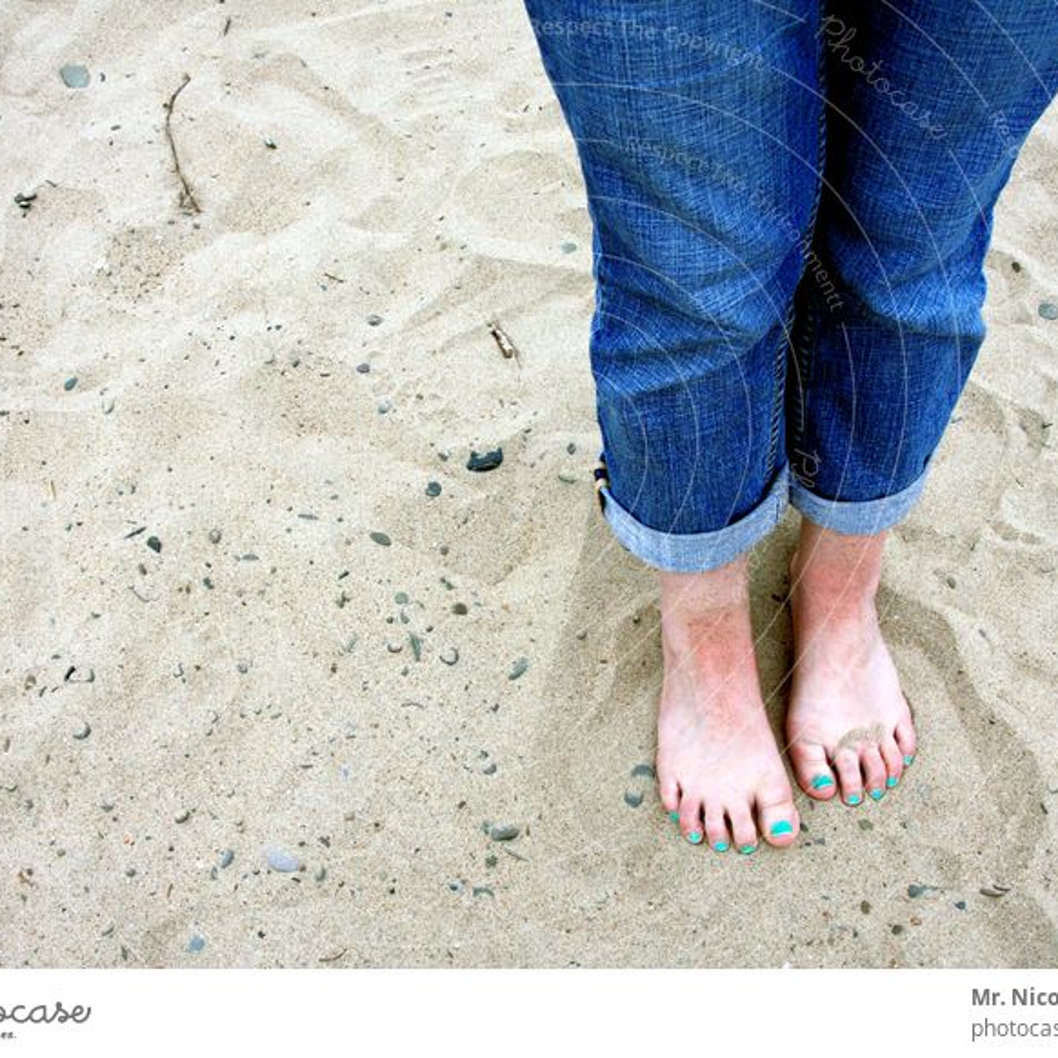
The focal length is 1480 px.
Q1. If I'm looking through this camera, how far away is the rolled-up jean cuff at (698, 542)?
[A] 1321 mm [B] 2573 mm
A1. A

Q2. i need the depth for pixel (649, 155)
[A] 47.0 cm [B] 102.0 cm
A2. B

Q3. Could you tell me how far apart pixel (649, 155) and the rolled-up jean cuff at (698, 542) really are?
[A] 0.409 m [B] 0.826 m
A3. A

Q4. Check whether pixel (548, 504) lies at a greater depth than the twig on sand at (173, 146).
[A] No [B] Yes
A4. A

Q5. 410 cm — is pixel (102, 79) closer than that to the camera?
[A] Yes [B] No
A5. A

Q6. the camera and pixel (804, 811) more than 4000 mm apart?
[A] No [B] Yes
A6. A

